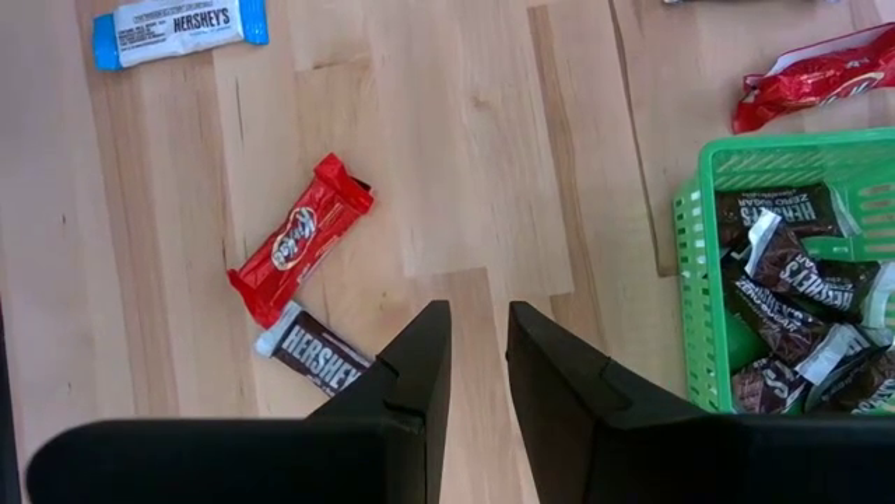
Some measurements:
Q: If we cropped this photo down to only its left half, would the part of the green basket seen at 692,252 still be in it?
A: No
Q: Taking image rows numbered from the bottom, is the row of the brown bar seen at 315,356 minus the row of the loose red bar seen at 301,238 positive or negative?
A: Negative
